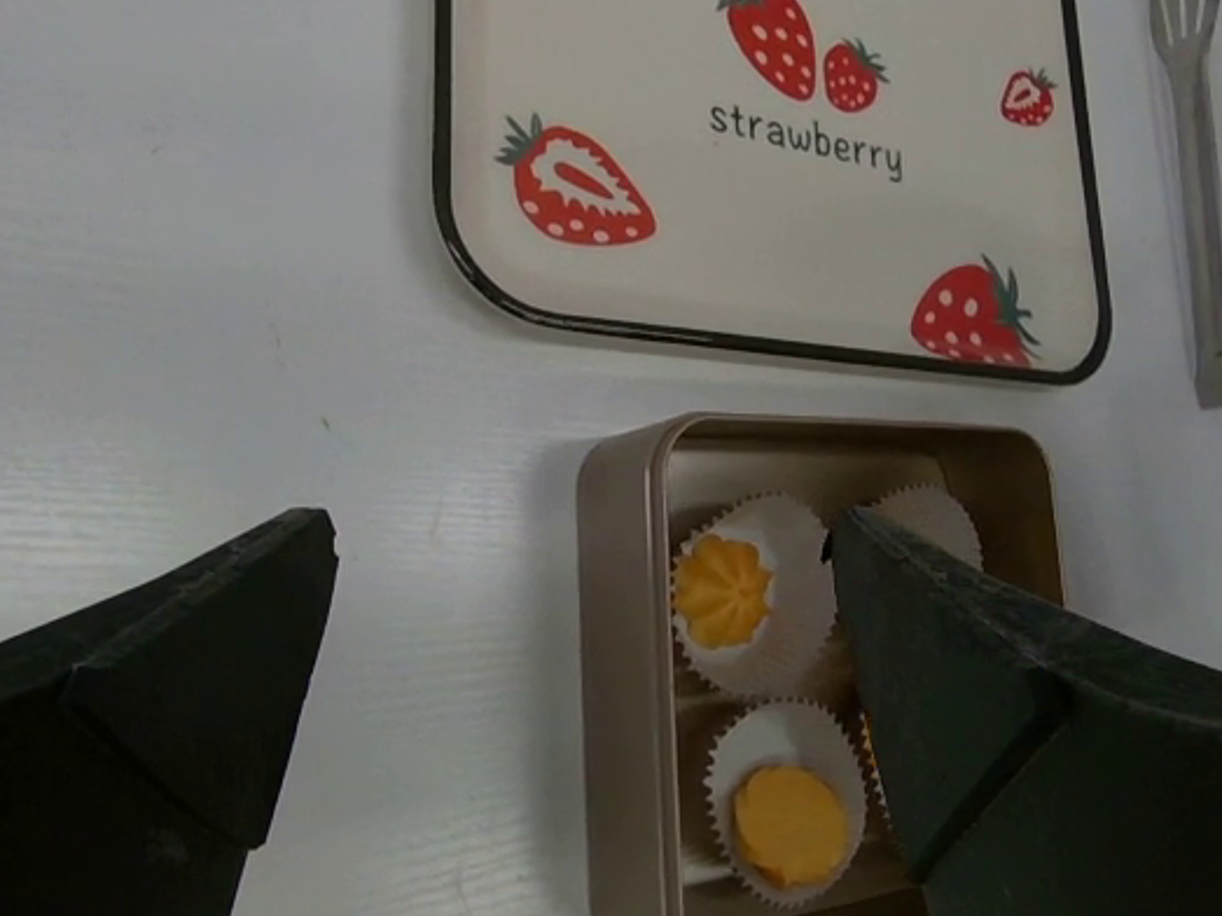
Prompt: Say the depth of the white paper cup located at (788, 732). In centimeters, please.
Response: 34.6

Prompt: Judging by the image, how wide do you think the white paper cup located at (788, 732) is in centimeters?
Response: 6.0

Prompt: Depth estimate for the shallow gold rectangular tin, please. In centimeters, please.
Response: 28.8

